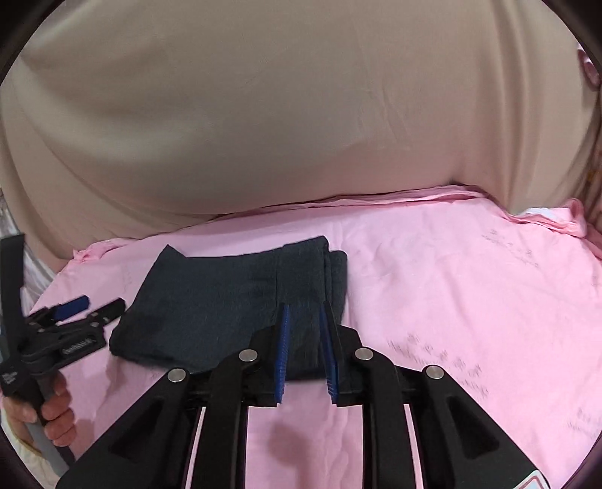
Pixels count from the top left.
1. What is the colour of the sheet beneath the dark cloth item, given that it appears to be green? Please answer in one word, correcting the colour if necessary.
Pink
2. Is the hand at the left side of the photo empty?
No, it holds a black device.
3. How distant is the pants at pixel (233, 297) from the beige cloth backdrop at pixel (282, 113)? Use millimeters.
~223 mm
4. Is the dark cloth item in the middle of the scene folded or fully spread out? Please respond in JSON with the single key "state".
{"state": "folded"}
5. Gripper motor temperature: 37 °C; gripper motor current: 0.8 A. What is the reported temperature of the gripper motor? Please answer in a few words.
37 °C
